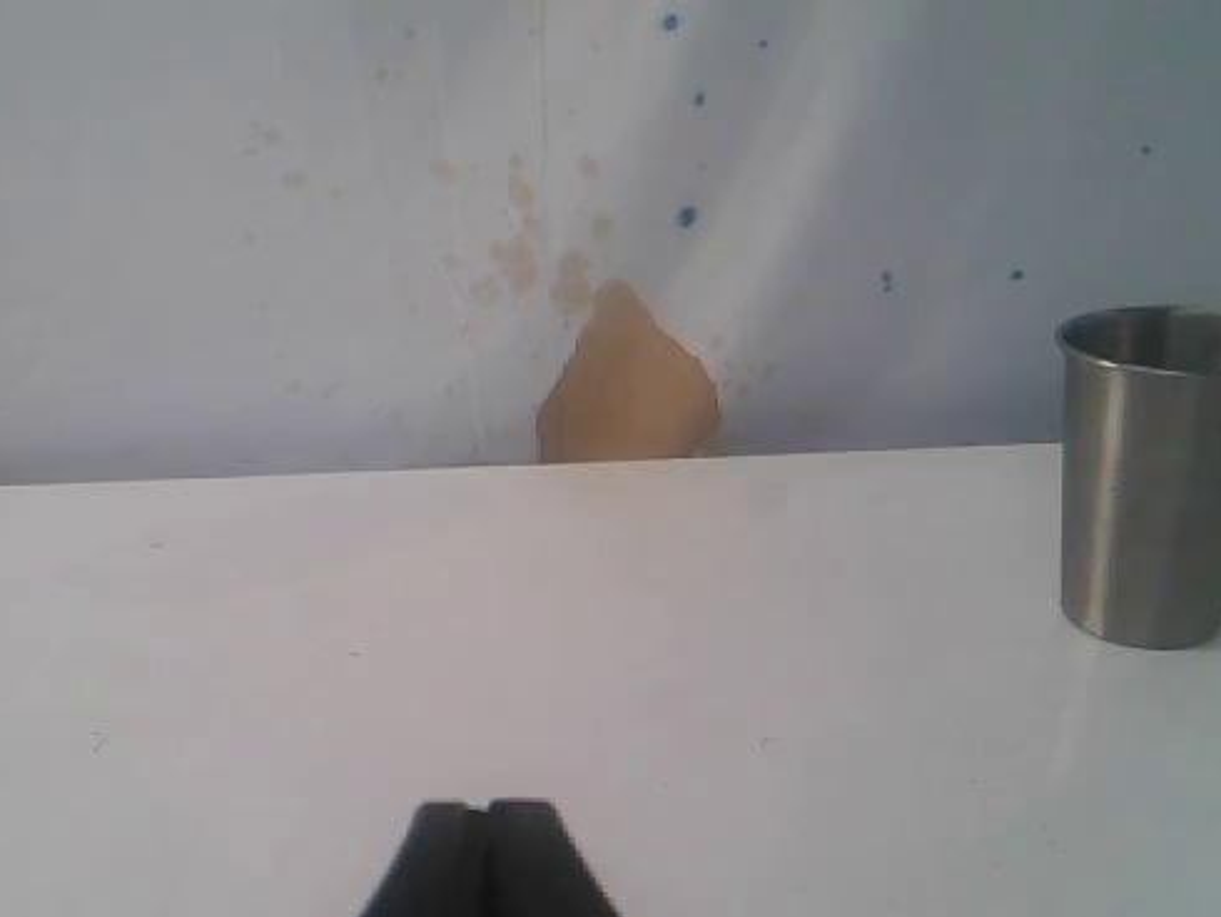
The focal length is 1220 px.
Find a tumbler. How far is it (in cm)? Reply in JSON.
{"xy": [1157, 472], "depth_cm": 46.4}
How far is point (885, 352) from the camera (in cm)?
73.1
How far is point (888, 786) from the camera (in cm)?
42.7
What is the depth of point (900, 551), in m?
0.593
